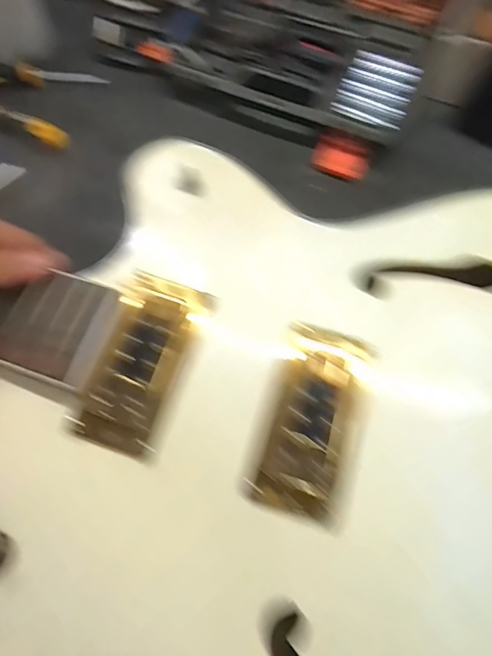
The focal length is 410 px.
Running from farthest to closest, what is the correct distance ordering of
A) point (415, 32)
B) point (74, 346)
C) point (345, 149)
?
point (415, 32) → point (345, 149) → point (74, 346)

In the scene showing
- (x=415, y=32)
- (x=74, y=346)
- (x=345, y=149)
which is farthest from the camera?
(x=415, y=32)

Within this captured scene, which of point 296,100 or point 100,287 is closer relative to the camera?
point 100,287

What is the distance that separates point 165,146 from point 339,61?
28.0cm

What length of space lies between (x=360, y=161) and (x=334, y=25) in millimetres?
186

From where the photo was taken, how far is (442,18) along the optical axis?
0.446 metres

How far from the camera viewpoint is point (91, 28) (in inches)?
17.10

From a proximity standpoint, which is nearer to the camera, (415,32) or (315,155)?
(315,155)

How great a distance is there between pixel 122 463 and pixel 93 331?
0.068 m

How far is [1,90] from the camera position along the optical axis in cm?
42.2

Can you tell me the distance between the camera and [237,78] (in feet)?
1.332

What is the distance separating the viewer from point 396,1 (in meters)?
0.450

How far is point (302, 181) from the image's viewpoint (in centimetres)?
40.9

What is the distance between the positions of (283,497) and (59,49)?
1.723 ft

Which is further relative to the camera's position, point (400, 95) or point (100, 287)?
point (400, 95)

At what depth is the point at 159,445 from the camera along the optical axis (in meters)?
0.200

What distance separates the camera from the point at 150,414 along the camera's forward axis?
20.2cm

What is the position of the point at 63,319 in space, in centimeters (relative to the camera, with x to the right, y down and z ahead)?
(-9.4, -0.5, 21.1)

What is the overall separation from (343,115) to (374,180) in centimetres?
7.3

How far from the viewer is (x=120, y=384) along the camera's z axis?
8.01 inches

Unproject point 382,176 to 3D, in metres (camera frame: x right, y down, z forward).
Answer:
(0.130, -0.144, 0.390)

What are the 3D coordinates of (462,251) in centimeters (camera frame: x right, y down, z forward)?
(13.9, -4.9, 26.2)

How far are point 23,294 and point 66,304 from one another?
0.078 feet
